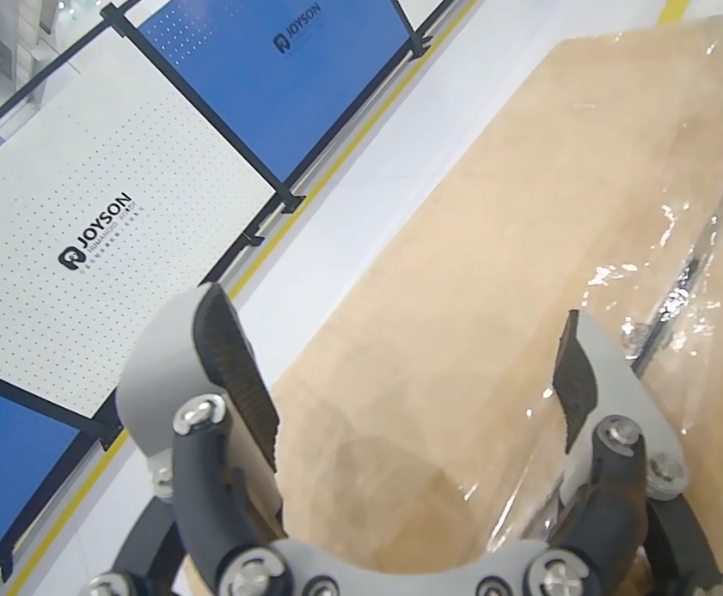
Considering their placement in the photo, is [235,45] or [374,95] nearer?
[235,45]

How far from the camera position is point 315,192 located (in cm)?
228.7

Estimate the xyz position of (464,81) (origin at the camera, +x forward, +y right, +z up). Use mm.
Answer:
(2052, 519, 1108)

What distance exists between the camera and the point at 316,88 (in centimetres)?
231.6

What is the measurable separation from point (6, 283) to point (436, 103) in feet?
6.698

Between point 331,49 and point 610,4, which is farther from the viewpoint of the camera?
point 331,49

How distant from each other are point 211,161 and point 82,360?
3.488 feet

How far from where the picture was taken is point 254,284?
2.043m

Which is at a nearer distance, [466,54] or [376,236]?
[376,236]

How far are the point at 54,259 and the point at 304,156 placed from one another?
4.168 feet

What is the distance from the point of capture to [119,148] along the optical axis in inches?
72.19

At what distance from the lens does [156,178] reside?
1.930m

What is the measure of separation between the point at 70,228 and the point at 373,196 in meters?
1.265

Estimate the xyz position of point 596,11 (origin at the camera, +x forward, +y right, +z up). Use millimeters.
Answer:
(1733, 1056, 1316)

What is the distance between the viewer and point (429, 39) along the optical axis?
269.2 cm

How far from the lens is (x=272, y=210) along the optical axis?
2.284 meters

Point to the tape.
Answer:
(711, 270)

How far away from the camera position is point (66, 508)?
5.966 feet
